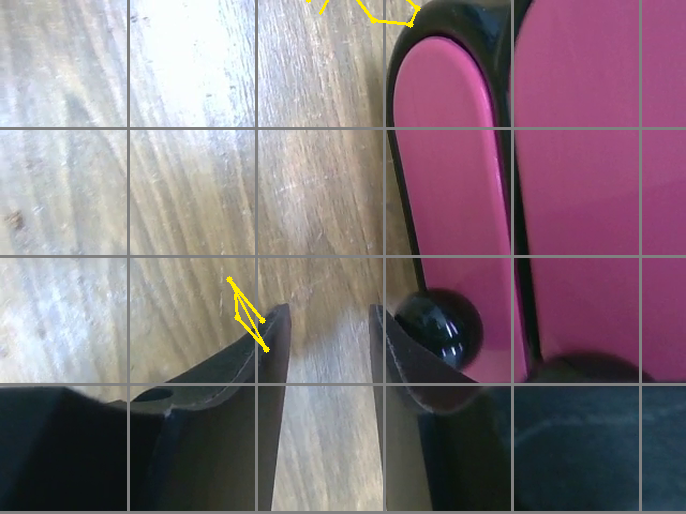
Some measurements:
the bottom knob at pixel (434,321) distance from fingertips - 3.8 cm
